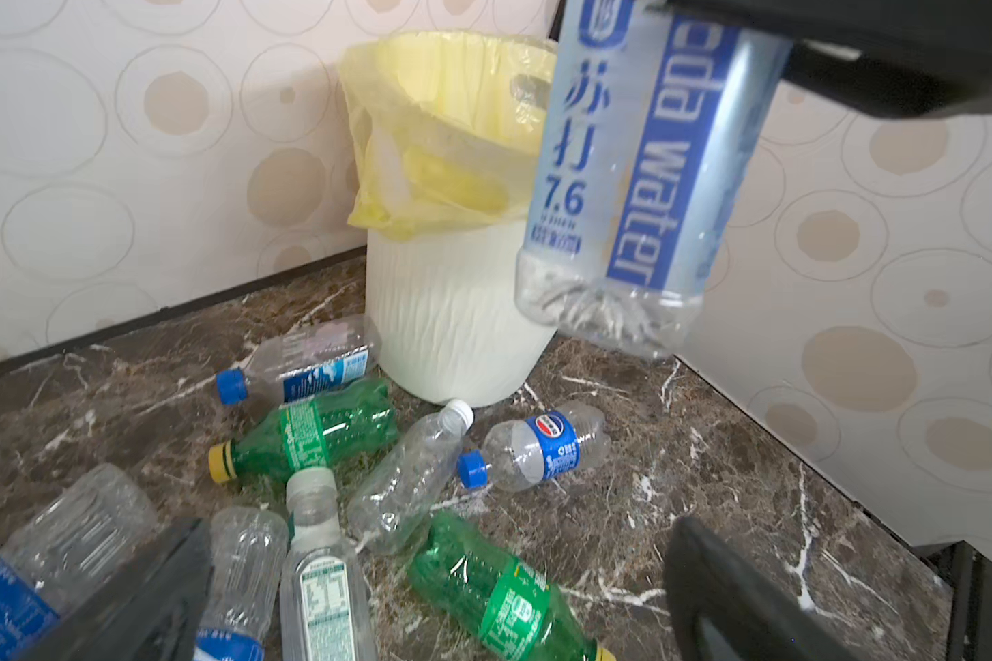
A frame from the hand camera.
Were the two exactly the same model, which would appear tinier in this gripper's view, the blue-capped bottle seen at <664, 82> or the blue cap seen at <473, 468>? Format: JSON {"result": "the blue cap"}
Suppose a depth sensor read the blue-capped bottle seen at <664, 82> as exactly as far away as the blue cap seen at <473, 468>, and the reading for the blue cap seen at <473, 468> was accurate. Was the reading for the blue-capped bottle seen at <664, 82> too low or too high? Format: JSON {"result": "too high"}
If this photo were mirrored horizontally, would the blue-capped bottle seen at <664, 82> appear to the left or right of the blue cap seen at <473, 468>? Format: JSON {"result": "left"}
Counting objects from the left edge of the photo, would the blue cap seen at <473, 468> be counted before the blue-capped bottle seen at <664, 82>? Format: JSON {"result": "yes"}
